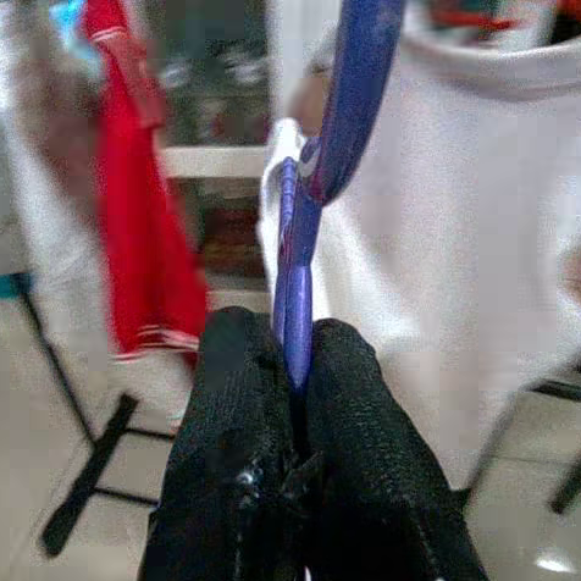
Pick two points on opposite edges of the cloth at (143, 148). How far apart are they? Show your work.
True span ≈ 23.9 cm
Opposite edges: (133, 36), (162, 347)
Apparent span = √((162 − 133)² + (347 − 36)²) = 312 px
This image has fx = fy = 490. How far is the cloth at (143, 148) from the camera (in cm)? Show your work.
Distance from the camera = focal length × true span / apparent span = 490 × 23.9 / 312 = 37.5 cm
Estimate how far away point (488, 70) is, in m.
0.345
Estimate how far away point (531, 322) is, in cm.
39.1
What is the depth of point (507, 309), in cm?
41.0
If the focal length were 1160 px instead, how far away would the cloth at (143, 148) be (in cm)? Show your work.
Distance from the camera = focal length × true span / apparent span = 1160 × 23.9 / 312 = 88.9 cm
